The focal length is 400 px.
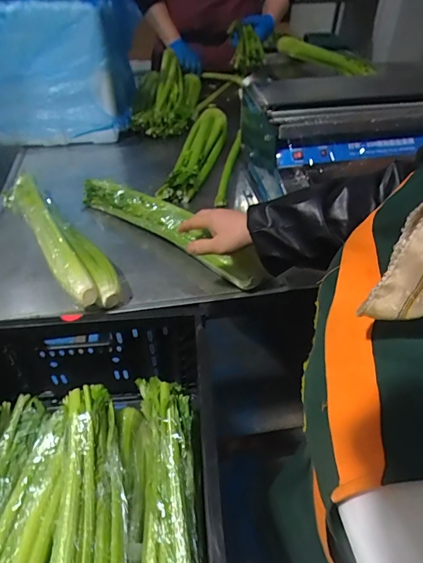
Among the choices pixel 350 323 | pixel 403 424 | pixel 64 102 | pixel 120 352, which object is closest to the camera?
pixel 403 424

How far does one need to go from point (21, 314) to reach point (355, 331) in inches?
20.98

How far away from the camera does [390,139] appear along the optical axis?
767 mm

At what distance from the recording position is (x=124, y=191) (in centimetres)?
77.8

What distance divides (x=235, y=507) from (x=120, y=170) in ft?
3.13

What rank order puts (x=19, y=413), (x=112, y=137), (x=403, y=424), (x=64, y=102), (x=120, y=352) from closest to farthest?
(x=403, y=424) < (x=19, y=413) < (x=120, y=352) < (x=64, y=102) < (x=112, y=137)

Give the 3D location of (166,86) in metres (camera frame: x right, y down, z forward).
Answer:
(-0.134, -0.580, 1.174)

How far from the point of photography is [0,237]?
2.485ft

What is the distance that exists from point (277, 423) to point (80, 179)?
96.2cm

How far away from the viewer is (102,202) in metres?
0.79

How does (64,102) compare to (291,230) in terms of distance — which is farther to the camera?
(64,102)

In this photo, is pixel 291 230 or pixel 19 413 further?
pixel 19 413

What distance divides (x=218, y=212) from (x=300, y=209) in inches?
5.14

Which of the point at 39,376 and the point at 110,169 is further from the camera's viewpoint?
the point at 110,169

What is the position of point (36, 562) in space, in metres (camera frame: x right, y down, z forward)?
(-0.190, 0.307, 0.432)

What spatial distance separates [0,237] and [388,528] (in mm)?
777

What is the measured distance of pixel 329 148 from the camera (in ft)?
2.47

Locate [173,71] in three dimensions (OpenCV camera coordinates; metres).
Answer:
(-0.123, -0.675, 1.271)

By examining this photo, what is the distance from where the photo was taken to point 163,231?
72.3 cm

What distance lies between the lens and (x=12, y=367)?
0.62 metres

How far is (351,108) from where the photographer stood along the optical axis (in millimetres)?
736

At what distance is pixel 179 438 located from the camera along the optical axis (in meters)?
0.50

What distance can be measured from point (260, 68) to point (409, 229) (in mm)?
1075
